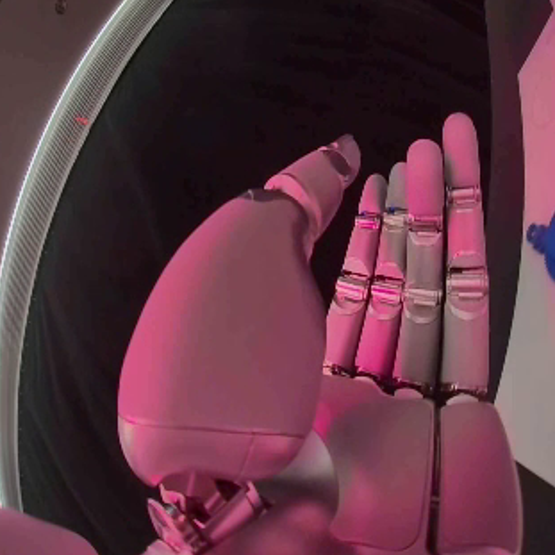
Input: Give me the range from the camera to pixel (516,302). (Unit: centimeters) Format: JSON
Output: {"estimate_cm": 17.6}
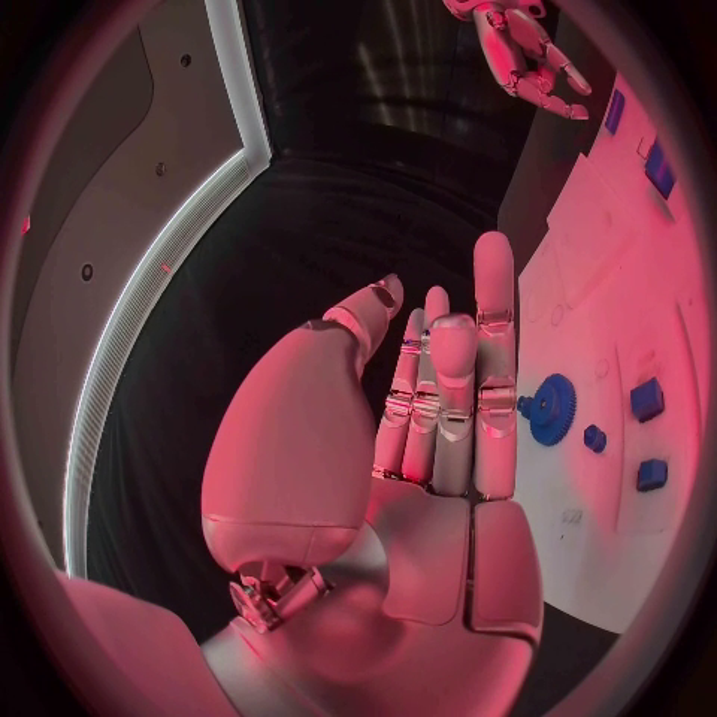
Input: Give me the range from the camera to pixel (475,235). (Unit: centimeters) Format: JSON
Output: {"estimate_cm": 83.2}
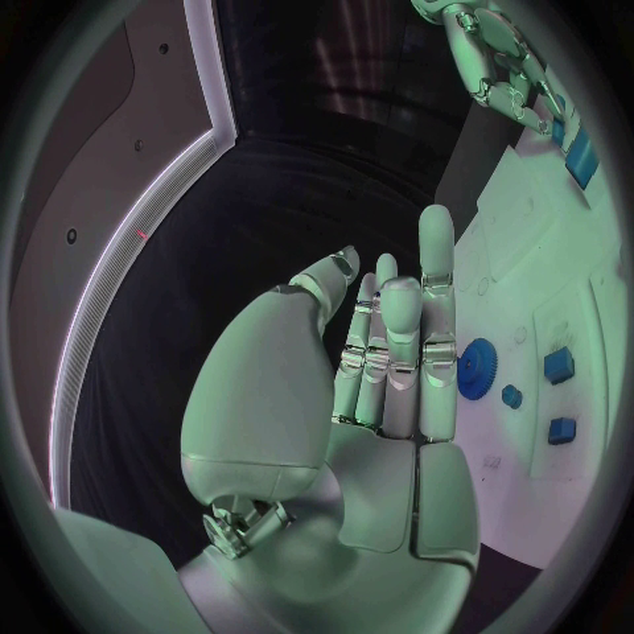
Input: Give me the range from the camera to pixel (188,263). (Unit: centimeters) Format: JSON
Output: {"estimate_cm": 78.1}
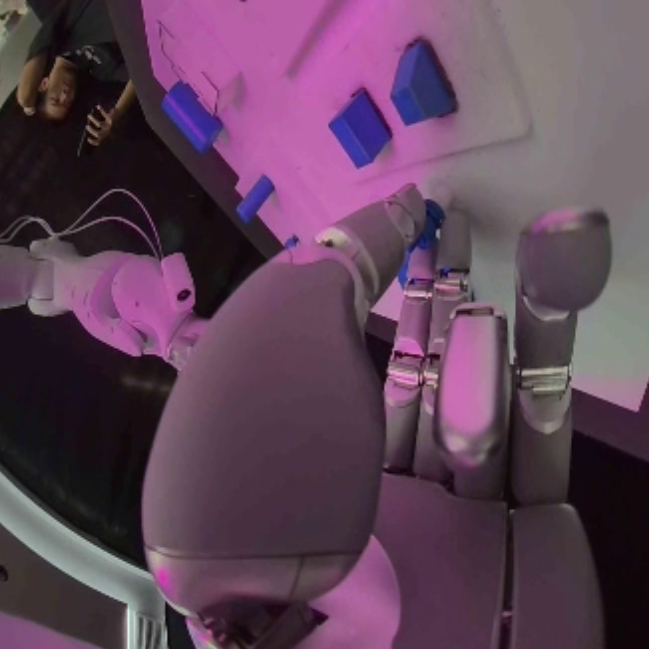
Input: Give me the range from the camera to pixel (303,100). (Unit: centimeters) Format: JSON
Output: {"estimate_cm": 13.9}
